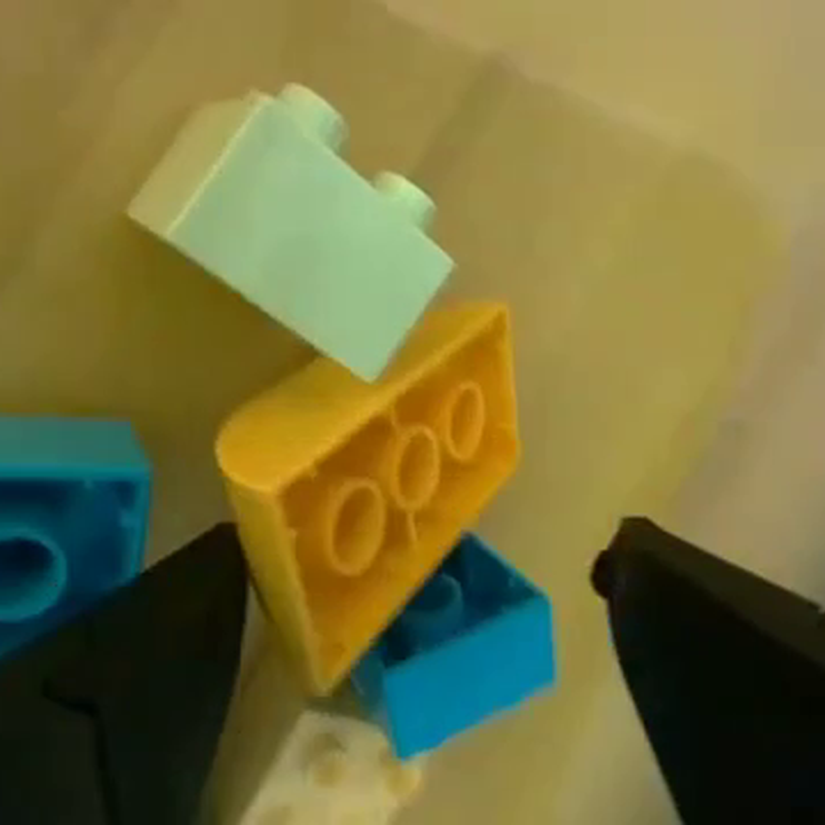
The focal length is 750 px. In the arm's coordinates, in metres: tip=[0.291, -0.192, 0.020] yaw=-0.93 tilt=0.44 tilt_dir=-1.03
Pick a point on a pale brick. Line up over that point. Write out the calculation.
Pale brick: pixel (294, 230)
Going straight down, the gripper lands at: (425, 549)
Error right in the image: about -0.020 m
Error up in the image: about 0.047 m
Image right, in the arm's axes = (cos(yaw), sin(yaw)) = (cos(-0.93), sin(-0.93)) = (0.598, -0.802)
Image up, in the arm's axes = (-sin(yaw), cos(yaw)) = (0.802, 0.598)
Move = error right * image right + error up * image up = -0.020 * (0.598, -0.802) + 0.047 * (0.802, 0.598) = (0.026, 0.044) m
New position = tip + move = (0.291, -0.192) + (0.026, 0.044) = (0.317, -0.148) m
Distance to move = sqrt(0.026^2 + 0.044^2) = 0.051 m
Lined up already (within 0.02 m)? 0.051 >= 0.02, so no
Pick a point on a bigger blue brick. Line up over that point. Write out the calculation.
Bigger blue brick: pixel (3, 551)
Going straight down, the gripper lands at: (425, 549)
Error right in the image: about -0.055 m
Error up in the image: about 0.008 m
Image right, in the arm's axes = (cos(yaw), sin(yaw)) = (cos(-0.93), sin(-0.93)) = (0.598, -0.802)
Image up, in the arm's axes = (-sin(yaw), cos(yaw)) = (0.802, 0.598)
Move = error right * image right + error up * image up = -0.055 * (0.598, -0.802) + 0.008 * (0.802, 0.598) = (-0.026, 0.049) m
New position = tip + move = (0.291, -0.192) + (-0.026, 0.049) = (0.265, -0.143) m
Distance to move = sqrt((-0.026)^2 + 0.049^2) = 0.055 m
Lined up already (within 0.02 m)? 0.055 >= 0.02, so no
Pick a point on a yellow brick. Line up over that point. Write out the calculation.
Yellow brick: pixel (374, 496)
Going straight down, the gripper lands at: (425, 549)
Error right in the image: about -0.010 m
Error up in the image: about 0.013 m
Image right, in the arm's axes = (cos(yaw), sin(yaw)) = (cos(-0.93), sin(-0.93)) = (0.598, -0.802)
Image up, in the arm's axes = (-sin(yaw), cos(yaw)) = (0.802, 0.598)
Move = error right * image right + error up * image up = -0.010 * (0.598, -0.802) + 0.013 * (0.802, 0.598) = (0.004, 0.016) m
New position = tip + move = (0.291, -0.192) + (0.004, 0.016) = (0.295, -0.176) m
Distance to move = sqrt(0.004^2 + 0.016^2) = 0.016 m
Lined up already (within 0.02 m)? 0.016 < 0.02, so yes
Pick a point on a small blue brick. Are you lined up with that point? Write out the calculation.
Small blue brick: pixel (454, 642)
Going straight down, the gripper lands at: (425, 549)
Error right in the image: about 0.004 m
Error up in the image: about -0.017 m
Image right, in the arm's axes = (cos(yaw), sin(yaw)) = (cos(-0.93), sin(-0.93)) = (0.598, -0.802)
Image up, in the arm's axes = (-sin(yaw), cos(yaw)) = (0.802, 0.598)
Move = error right * image right + error up * image up = 0.004 * (0.598, -0.802) + (-0.017) * (0.802, 0.598) = (-0.011, -0.013) m
New position = tip + move = (0.291, -0.192) + (-0.011, -0.013) = (0.280, -0.205) m
Distance to move = sqrt((-0.011)^2 + (-0.013)^2) = 0.017 m
Lined up (within 0.02 m)? 0.017 < 0.02, so yes
